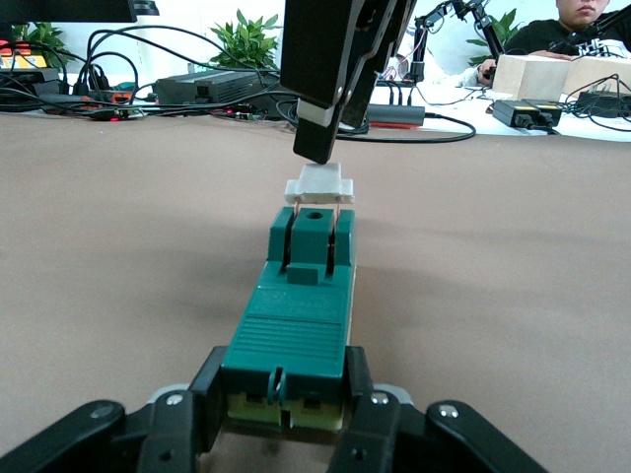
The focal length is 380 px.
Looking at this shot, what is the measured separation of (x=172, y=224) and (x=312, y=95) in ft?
0.573

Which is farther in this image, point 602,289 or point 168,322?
point 602,289

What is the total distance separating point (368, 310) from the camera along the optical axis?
0.677 feet

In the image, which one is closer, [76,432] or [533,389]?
[76,432]

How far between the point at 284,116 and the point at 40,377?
493mm

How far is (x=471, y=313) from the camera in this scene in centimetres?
20.5

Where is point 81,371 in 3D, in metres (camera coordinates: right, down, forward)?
(-0.105, 0.058, 0.168)

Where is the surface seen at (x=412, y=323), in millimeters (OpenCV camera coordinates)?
(49, 43, 198)

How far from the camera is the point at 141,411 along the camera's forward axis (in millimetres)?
117

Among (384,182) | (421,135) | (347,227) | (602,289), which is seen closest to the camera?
(347,227)

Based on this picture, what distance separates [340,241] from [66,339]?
142mm

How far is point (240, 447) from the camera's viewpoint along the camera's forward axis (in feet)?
0.449

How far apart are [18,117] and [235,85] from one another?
0.368 meters

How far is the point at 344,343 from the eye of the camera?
0.142 m

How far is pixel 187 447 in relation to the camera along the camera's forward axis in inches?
3.42

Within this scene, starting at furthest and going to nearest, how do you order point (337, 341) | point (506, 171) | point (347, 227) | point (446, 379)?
point (506, 171), point (347, 227), point (446, 379), point (337, 341)

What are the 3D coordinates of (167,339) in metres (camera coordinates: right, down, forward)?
(-0.074, 0.048, 0.186)

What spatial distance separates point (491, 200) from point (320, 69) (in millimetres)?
243

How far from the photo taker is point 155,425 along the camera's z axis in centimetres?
10.0

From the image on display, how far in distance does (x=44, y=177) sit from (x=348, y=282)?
37.0 cm

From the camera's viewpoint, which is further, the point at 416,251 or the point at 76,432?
the point at 416,251

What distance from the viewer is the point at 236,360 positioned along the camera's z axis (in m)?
0.135

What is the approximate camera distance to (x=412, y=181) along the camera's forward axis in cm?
38.6
